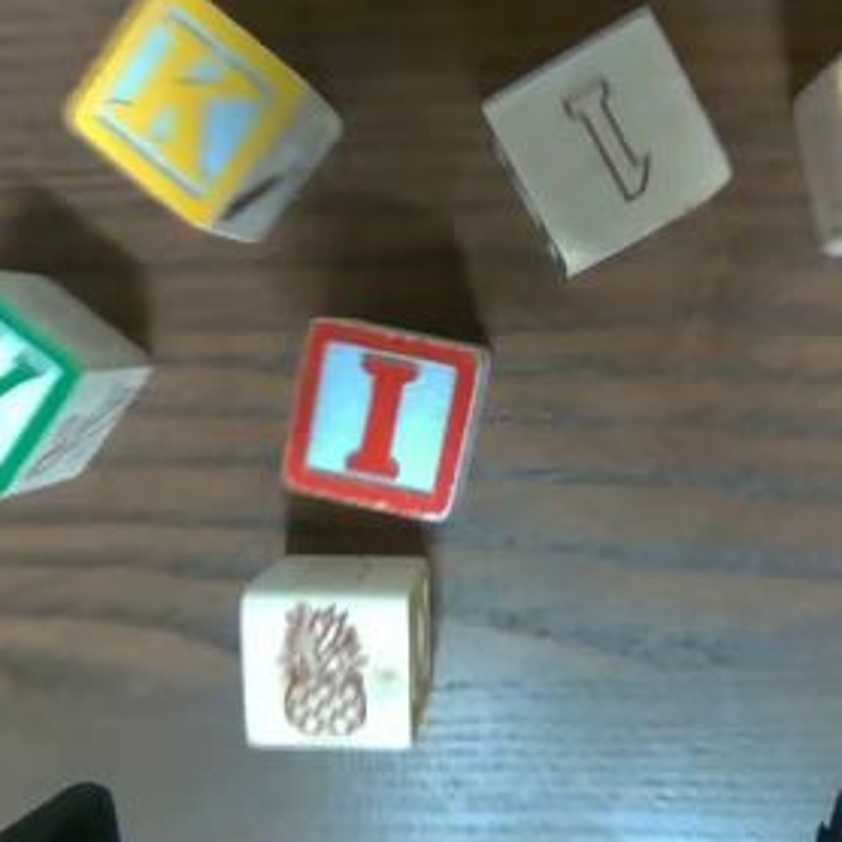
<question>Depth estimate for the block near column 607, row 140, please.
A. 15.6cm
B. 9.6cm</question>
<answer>A. 15.6cm</answer>
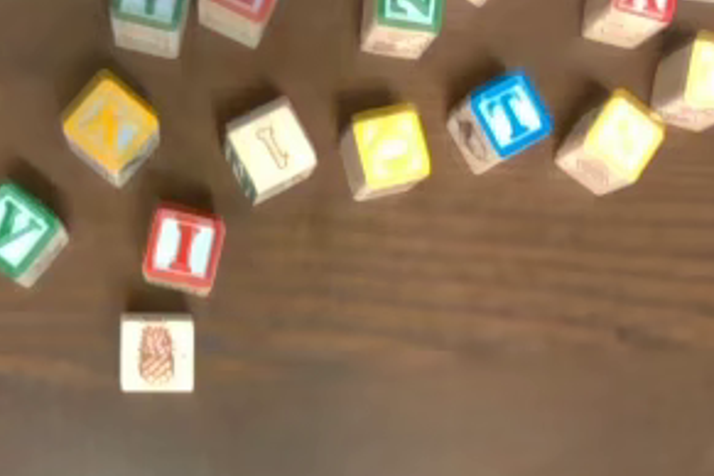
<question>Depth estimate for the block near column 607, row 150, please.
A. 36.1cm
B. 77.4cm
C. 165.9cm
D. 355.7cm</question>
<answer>A. 36.1cm</answer>
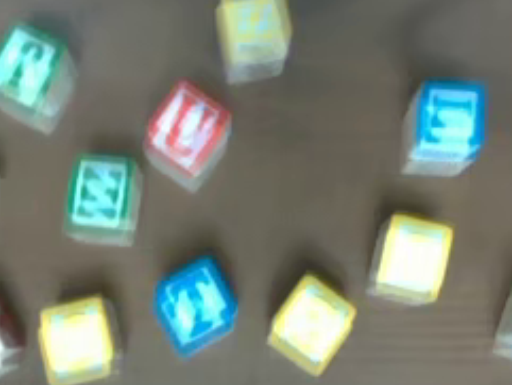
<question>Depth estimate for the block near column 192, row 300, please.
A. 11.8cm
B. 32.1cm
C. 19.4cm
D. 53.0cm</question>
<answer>B. 32.1cm</answer>
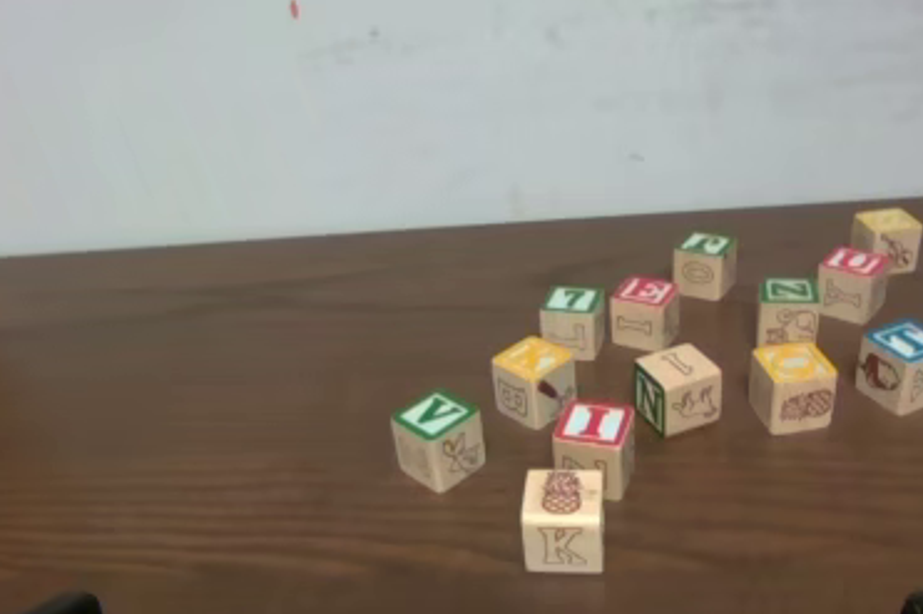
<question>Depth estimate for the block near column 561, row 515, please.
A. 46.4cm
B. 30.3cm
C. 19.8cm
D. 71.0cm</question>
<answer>B. 30.3cm</answer>
